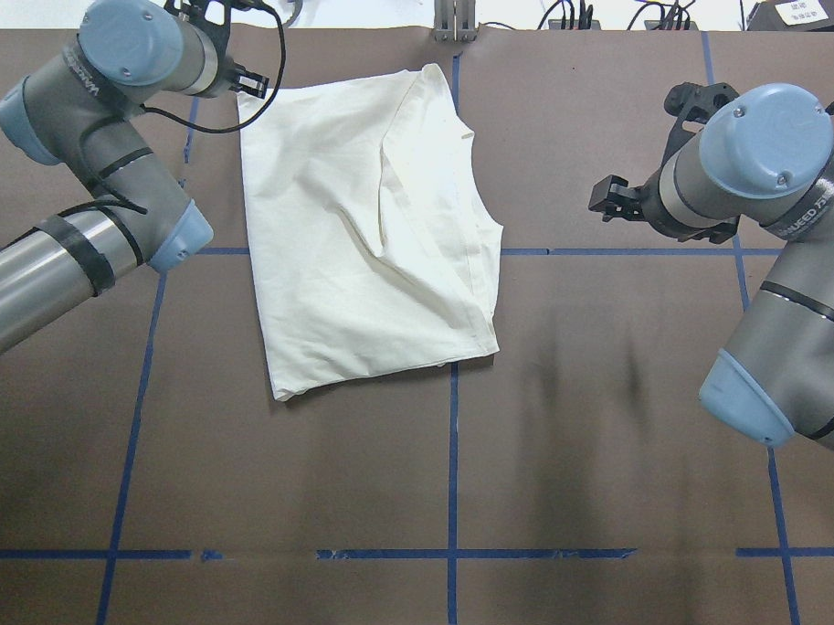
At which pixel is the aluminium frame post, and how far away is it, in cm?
(454, 20), 99.0 cm
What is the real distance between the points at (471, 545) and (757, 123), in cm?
55.1
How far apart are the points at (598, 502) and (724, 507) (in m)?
0.154
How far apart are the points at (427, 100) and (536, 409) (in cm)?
50.2
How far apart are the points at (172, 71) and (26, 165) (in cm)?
48.4
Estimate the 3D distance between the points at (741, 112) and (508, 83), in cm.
63.0
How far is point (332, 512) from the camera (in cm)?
77.2
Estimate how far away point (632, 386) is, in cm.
83.1
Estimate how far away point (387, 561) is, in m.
0.753
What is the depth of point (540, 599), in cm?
73.8
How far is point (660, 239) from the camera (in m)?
0.908
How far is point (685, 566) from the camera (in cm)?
75.5
